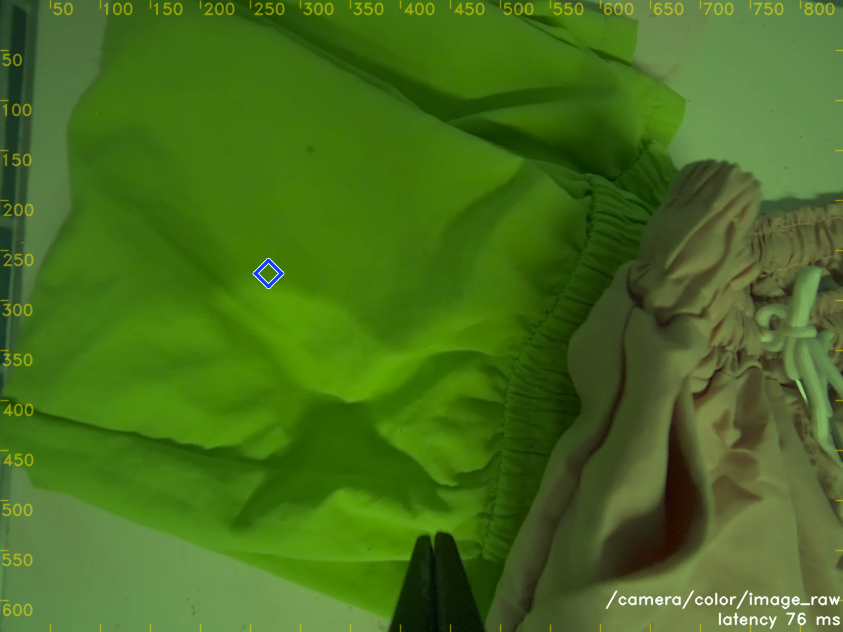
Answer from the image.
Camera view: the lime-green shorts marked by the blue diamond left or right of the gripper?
Left

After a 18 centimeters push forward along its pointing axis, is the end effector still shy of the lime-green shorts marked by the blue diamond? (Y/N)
N

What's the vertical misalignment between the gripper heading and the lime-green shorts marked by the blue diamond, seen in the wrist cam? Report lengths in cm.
Up by 4.3 centimeters

